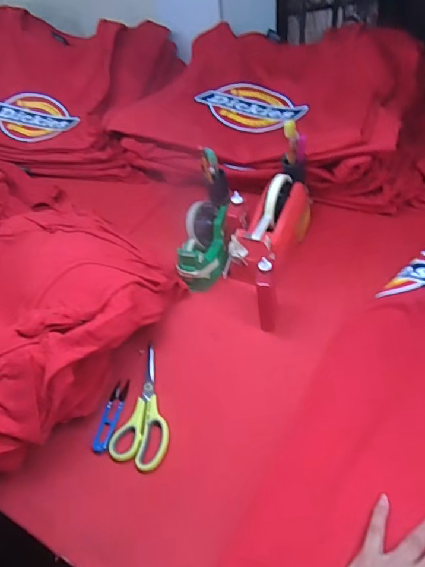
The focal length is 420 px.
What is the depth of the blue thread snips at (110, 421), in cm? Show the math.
Edge pixels: (126, 381), (99, 454)
True size ≈ 10.3 cm
Apparent size = √((126 - 99)² + (454 - 381)²) = 78 px
Depth = focal length × true size / apparent size = 420 × 10.3 / 78 = 55.5 cm
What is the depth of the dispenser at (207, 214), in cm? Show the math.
Edge pixels: (216, 156), (186, 285)
True size ≈ 21.4 cm
Apparent size = √((216 - 186)² + (285 - 156)²) = 132 px
Depth = focal length × true size / apparent size = 420 × 21.4 / 132 = 68.1 cm
